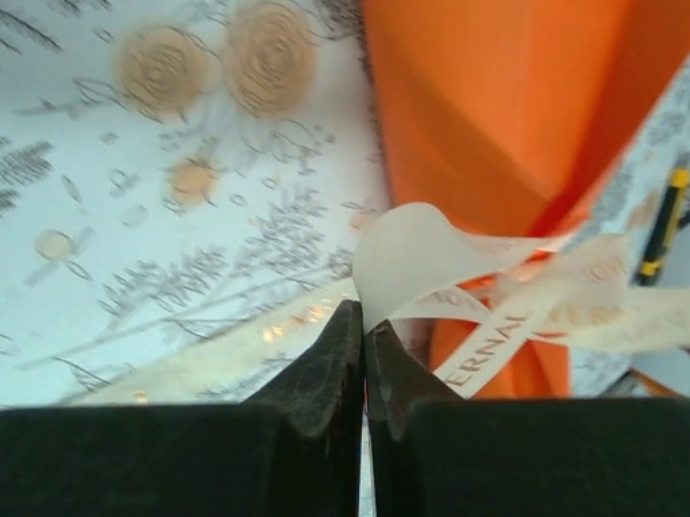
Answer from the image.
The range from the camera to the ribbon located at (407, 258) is 15.0 cm.
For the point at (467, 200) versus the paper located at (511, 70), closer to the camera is the paper located at (511, 70).
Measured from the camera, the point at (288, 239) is 22.9 cm away.
